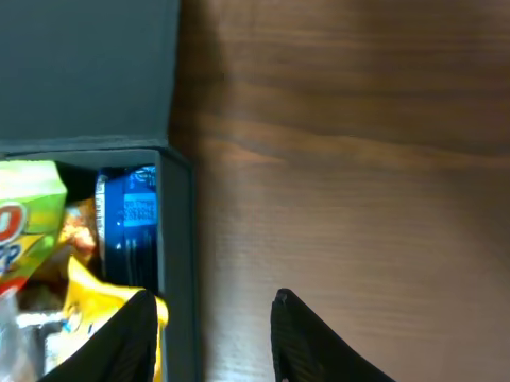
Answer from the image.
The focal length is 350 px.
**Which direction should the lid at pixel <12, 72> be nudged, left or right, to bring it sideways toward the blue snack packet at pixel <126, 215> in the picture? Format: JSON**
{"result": "right"}

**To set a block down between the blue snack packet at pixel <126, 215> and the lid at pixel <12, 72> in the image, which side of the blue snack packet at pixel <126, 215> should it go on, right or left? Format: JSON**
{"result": "left"}

